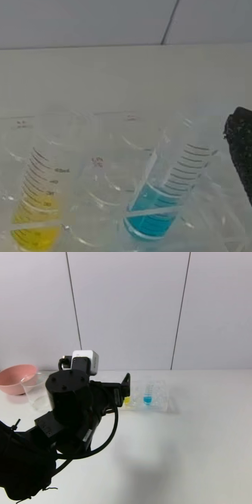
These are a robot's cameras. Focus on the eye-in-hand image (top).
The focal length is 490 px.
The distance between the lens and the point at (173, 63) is 53.1 cm.
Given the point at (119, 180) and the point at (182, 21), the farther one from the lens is the point at (182, 21).
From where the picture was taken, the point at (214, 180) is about 41.1 cm away.
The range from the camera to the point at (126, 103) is 46.0 cm.
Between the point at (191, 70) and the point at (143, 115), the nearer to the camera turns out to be the point at (143, 115).
